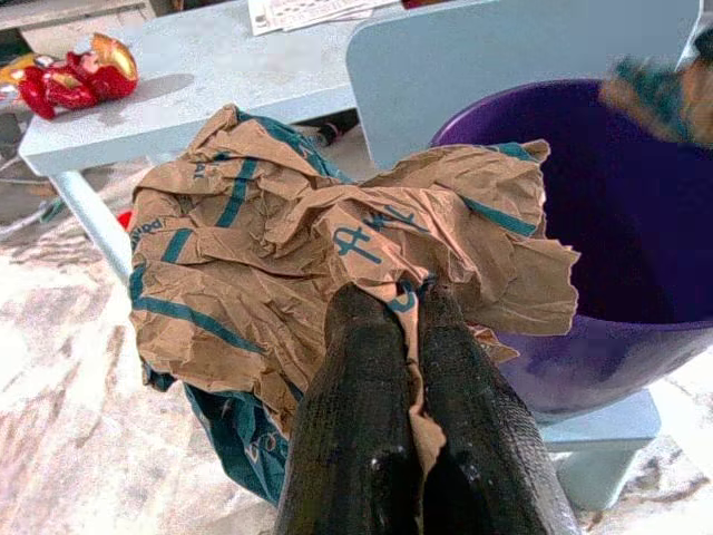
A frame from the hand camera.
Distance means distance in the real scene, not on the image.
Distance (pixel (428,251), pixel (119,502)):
975 mm.
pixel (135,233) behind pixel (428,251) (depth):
25 mm.
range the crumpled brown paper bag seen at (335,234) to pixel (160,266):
54 mm.
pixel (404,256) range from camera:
104 mm.
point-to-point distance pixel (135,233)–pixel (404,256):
79 mm.
